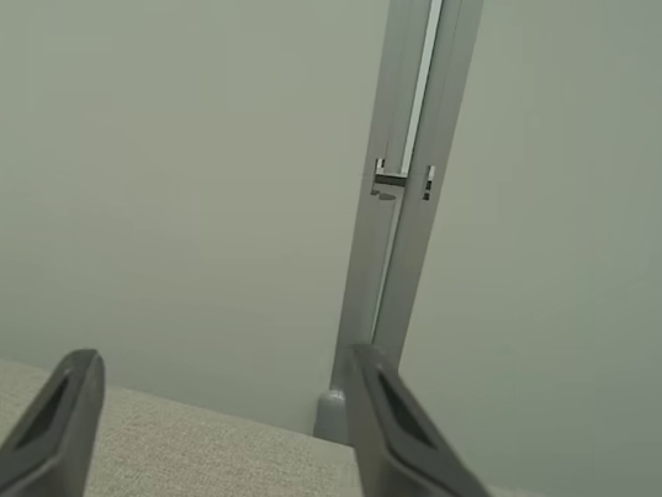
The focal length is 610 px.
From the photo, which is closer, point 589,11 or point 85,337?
point 589,11

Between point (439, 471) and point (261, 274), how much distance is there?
1.744ft

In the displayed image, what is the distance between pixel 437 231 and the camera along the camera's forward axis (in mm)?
578

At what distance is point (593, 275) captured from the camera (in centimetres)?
57.0

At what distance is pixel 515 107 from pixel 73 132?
39.7 cm

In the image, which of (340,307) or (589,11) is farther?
(340,307)

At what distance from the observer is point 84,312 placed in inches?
25.34

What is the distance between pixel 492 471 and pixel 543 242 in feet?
0.814

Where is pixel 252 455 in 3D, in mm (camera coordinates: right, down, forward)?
(-44, 122, 347)

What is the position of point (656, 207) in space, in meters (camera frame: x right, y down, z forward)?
(0.254, -0.030, 0.546)

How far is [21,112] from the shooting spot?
576 mm

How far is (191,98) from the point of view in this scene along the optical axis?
558 millimetres

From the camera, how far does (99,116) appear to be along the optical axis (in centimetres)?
57.1

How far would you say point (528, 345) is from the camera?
0.598 meters

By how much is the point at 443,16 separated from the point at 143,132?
27.5 centimetres

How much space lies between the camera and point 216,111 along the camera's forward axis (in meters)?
0.561

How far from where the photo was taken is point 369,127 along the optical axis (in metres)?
0.554

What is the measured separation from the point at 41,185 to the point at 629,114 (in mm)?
528

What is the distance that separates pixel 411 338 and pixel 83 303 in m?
0.352

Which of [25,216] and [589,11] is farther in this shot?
[25,216]

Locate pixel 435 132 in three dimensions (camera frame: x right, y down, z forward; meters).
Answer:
(0.085, -0.096, 0.554)
